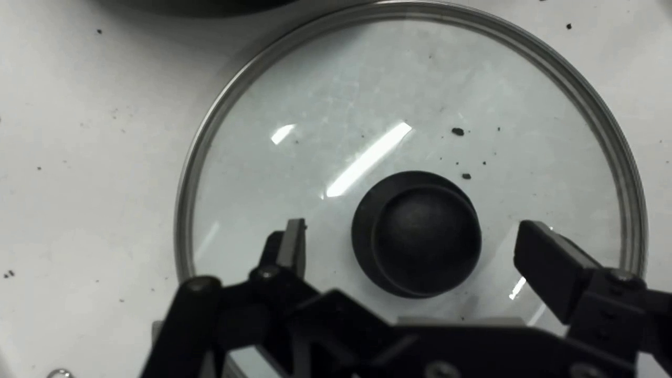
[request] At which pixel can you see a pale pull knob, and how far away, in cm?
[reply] not visible
